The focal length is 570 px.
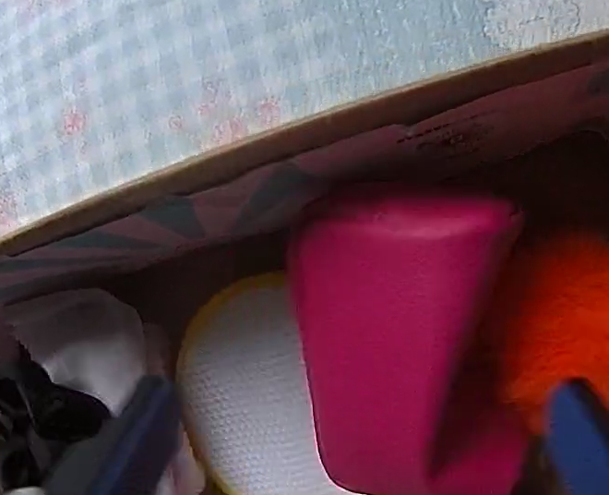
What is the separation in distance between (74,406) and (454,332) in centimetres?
14.7

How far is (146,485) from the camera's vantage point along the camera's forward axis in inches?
3.60

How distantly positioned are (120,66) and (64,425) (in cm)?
16.8

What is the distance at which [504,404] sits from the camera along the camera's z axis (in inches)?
6.07

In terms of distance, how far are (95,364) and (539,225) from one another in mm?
176

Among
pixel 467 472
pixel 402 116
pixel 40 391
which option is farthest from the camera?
pixel 40 391

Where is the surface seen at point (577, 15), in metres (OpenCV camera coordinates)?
(0.104, -0.091, 0.188)

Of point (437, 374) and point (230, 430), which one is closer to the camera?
point (437, 374)

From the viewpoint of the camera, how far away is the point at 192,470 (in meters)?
0.22

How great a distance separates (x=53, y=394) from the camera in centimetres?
19.2

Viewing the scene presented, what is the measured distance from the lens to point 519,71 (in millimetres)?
111

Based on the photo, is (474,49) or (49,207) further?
(49,207)

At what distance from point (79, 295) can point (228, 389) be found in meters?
0.07

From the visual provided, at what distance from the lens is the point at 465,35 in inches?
8.04

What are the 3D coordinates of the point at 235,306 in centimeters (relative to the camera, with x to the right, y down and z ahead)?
(-2.7, 2.3, 21.9)

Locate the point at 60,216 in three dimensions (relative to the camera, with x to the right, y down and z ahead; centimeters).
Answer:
(-6.9, -0.8, 15.0)

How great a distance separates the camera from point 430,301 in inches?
5.00

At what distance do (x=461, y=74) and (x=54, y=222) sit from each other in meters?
0.12

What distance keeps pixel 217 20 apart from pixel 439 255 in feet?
0.55

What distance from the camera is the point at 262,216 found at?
0.19 metres

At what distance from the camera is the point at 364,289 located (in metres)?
0.14

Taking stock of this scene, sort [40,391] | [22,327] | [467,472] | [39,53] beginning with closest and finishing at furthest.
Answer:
1. [467,472]
2. [40,391]
3. [22,327]
4. [39,53]

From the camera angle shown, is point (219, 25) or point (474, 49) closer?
point (474, 49)
